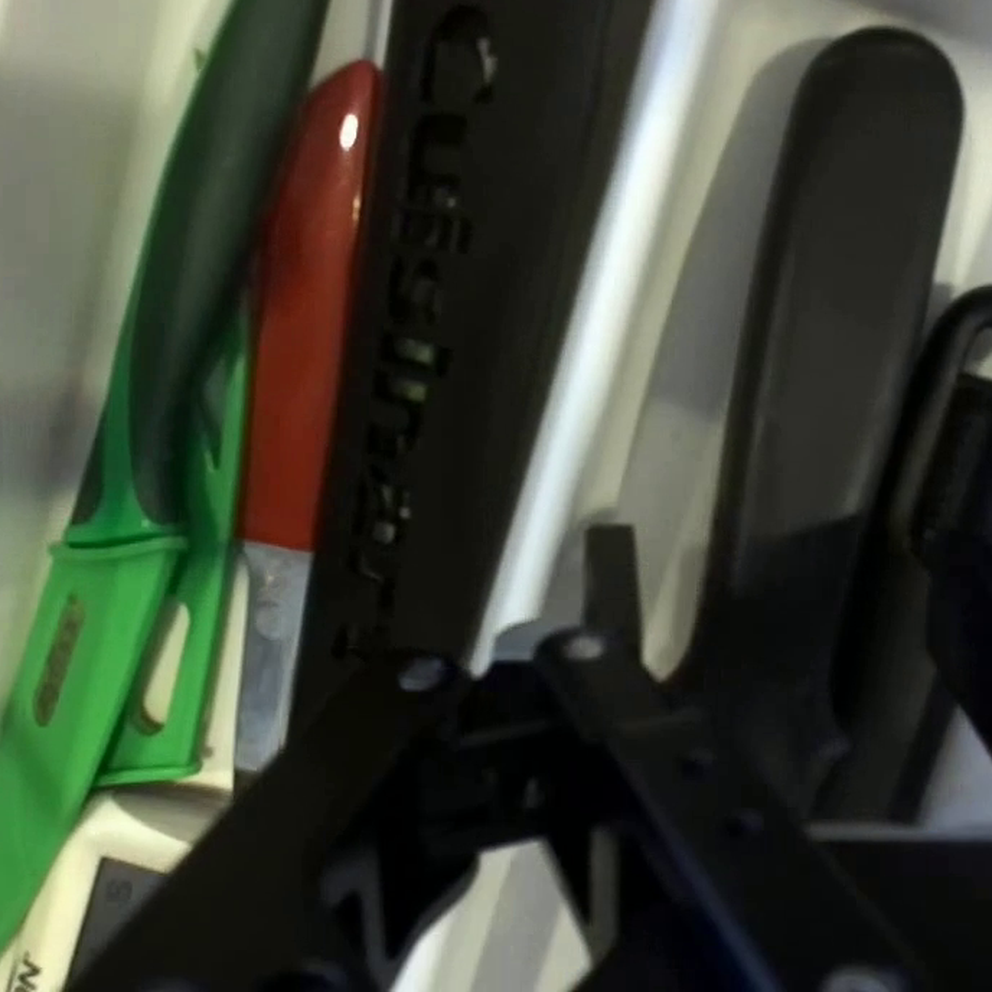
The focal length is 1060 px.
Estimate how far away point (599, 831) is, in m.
0.10
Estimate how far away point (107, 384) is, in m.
0.19
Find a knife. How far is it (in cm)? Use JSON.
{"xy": [121, 547], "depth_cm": 18.2}
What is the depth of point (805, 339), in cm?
17.8
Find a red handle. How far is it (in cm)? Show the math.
Pixel: (307, 254)
Endpoints: (271, 544), (332, 75)
Apparent size = sqrt((332 - 271)^2 + (544 - 75)^2) = 473 px
Actual size ≈ 8.4 cm
Depth = focal length * actual size / apparent size = 1060 * 8.4 / 473 = 18.8 cm
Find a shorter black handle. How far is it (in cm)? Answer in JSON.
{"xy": [973, 427], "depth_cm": 18.6}
